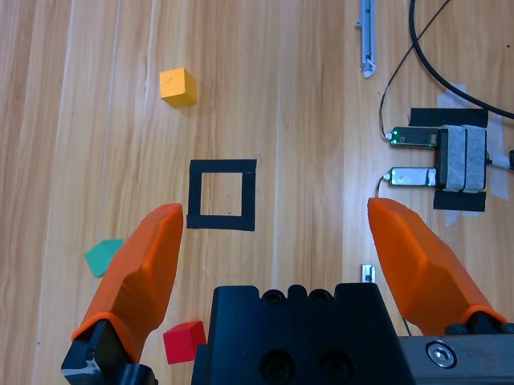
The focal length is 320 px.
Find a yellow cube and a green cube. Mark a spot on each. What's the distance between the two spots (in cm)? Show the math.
Yellow cube: at (178, 87), depth ~ 45.0 cm
Green cube: at (103, 257), depth ~ 44.7 cm
Offset in the image plane ~ 26.6 cm
Depth offset = 45.0 - 44.7 = 0.3 cm
Straight-line distance = sqrt(offset in the image plane**2 + depth offset**2) = sqrt(26.6**2 + 0.3**2) = 26.6 cm
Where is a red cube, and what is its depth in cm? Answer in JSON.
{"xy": [183, 341], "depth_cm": 40.2}
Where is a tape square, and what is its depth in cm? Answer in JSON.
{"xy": [222, 220], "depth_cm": 45.3}
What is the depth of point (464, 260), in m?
0.374
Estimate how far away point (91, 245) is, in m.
0.501
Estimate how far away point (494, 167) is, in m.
0.377
